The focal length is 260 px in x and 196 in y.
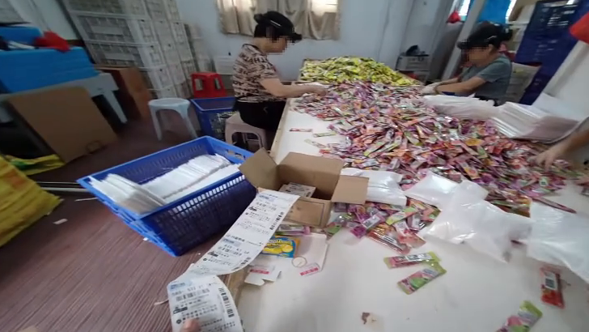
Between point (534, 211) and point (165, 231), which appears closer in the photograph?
point (534, 211)

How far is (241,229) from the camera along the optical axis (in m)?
0.484

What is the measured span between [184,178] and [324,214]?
1.055 meters

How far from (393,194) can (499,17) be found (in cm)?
425.0

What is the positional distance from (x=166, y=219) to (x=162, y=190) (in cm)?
30.4

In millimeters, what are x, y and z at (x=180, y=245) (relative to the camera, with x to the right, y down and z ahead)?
(-546, 516, 1272)

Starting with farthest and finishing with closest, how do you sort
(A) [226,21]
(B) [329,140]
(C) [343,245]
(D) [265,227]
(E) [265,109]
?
(A) [226,21], (E) [265,109], (B) [329,140], (C) [343,245], (D) [265,227]

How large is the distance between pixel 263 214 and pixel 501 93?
6.853 feet

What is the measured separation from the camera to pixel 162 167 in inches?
58.96

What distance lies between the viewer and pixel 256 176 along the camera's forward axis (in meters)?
0.606

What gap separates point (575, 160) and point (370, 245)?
1.270 meters

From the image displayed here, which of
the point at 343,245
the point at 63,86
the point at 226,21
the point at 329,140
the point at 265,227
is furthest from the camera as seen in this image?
the point at 226,21

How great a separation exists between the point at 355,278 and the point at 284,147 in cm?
70.4

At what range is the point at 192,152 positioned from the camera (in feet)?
5.289

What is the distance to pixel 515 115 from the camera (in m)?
1.171

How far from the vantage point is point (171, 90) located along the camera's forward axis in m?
3.721

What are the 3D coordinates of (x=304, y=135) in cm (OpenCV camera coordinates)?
(5.0, -17.5, 118.0)

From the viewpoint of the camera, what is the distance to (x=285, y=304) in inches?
17.34

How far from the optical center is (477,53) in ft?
5.814

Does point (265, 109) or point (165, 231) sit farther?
point (265, 109)

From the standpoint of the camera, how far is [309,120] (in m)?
1.364

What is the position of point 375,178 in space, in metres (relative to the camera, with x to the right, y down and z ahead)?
(0.251, 0.051, 0.768)

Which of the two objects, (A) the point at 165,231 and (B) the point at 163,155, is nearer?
(A) the point at 165,231
